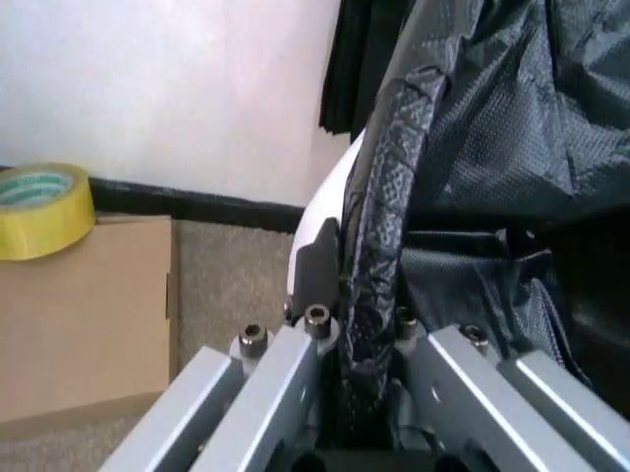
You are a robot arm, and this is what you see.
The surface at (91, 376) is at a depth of 35 centimeters.
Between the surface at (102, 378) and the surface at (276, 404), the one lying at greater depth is the surface at (102, 378).
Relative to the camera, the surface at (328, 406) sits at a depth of 9 centimeters.
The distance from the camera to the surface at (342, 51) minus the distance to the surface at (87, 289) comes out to -8 centimeters.
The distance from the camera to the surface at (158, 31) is 34 centimeters.
